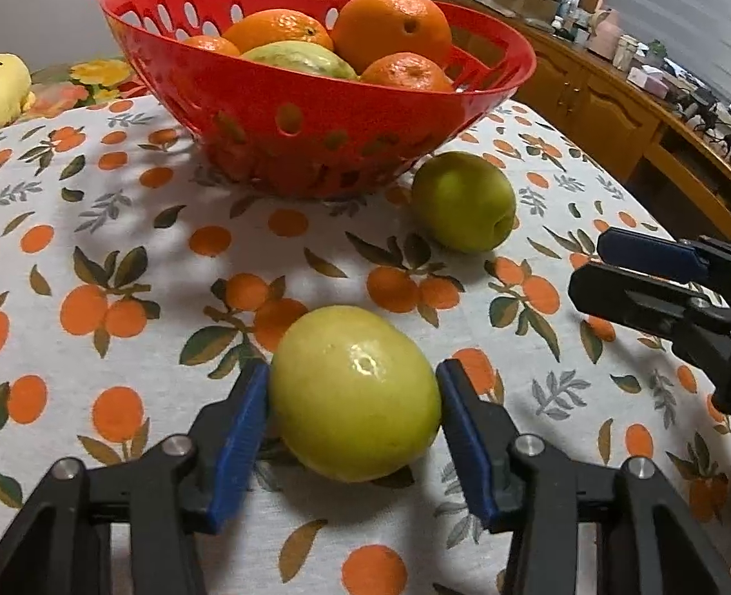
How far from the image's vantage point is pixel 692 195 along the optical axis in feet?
2.982

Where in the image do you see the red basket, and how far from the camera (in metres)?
(321, 135), 0.138 metres

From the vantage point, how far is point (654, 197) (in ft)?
4.228

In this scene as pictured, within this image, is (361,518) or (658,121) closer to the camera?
(361,518)

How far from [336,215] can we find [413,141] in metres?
0.068

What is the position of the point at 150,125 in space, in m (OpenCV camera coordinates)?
(-0.155, -0.121, 0.234)

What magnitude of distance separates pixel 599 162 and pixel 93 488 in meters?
1.572

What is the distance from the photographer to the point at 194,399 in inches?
5.10

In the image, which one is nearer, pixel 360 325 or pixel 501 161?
pixel 360 325

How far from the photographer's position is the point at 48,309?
0.133 m

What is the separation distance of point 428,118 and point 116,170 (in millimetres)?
186

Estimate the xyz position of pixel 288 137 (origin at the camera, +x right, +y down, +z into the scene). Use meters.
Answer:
(-0.029, -0.061, 0.140)

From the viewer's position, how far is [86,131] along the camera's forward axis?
21.8 cm

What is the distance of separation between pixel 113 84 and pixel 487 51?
1.592 meters

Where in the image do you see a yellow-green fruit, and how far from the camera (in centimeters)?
(354, 393), 9.7 centimeters

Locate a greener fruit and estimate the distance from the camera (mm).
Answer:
[463,202], 175 mm

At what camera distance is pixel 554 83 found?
1.291 meters

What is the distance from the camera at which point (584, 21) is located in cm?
128.8

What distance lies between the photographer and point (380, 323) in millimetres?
117

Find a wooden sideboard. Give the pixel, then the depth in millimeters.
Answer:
(617, 122), 1091 millimeters

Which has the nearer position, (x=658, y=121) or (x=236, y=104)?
(x=236, y=104)
